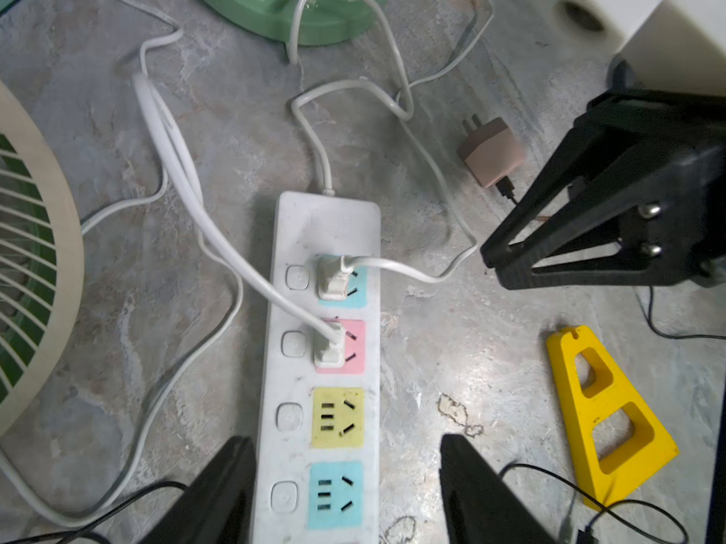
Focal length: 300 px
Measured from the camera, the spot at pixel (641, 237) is 154 millimeters away.
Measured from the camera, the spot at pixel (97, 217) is 198 millimeters away.
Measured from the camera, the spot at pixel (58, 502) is 169 millimeters away.
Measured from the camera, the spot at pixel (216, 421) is 200 millimeters away.
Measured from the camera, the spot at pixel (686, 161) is 129 millimeters away.
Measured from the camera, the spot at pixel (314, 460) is 185 millimeters away.
